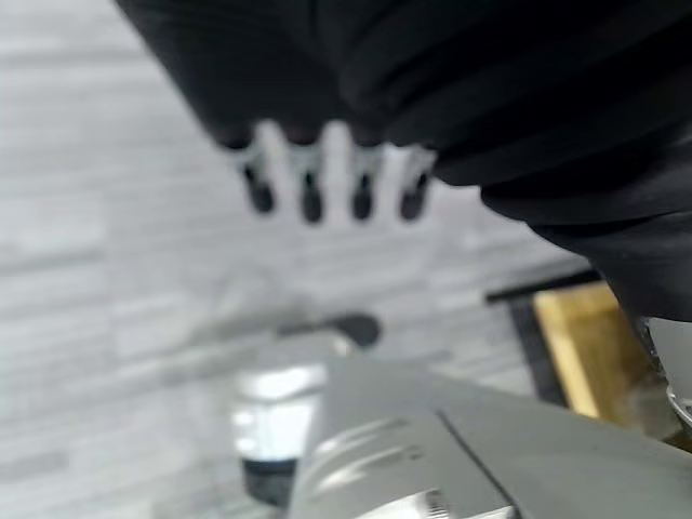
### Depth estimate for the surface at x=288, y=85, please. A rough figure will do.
about 99 mm

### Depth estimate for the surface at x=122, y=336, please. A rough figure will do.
about 491 mm

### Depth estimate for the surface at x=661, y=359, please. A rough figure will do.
about 164 mm

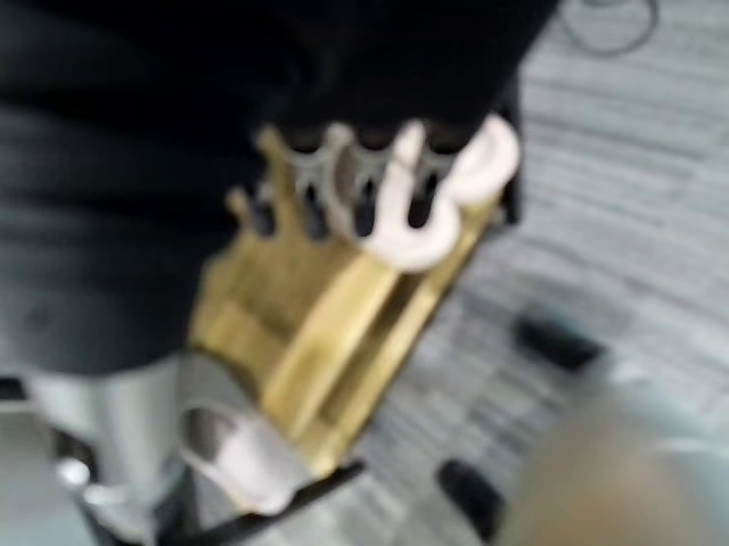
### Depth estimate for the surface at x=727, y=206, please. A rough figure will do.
about 485 mm

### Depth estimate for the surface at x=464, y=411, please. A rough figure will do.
about 595 mm

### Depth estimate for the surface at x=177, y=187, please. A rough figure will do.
about 66 mm

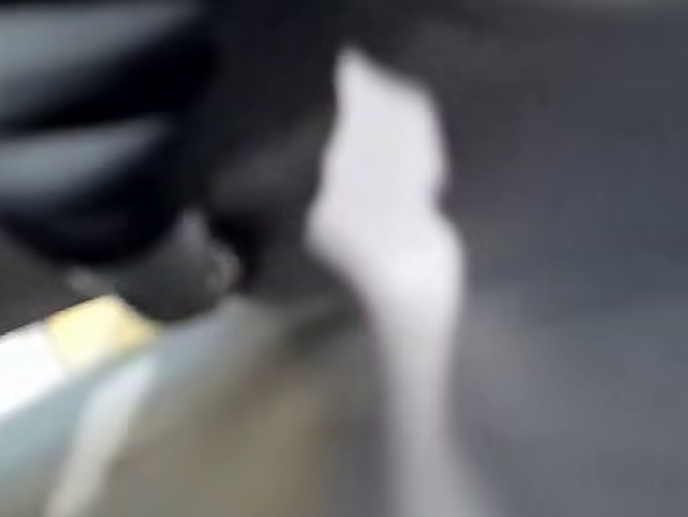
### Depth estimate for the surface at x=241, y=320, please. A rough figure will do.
about 138 mm

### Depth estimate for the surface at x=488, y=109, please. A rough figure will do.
about 103 mm

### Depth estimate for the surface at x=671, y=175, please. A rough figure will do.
about 92 mm

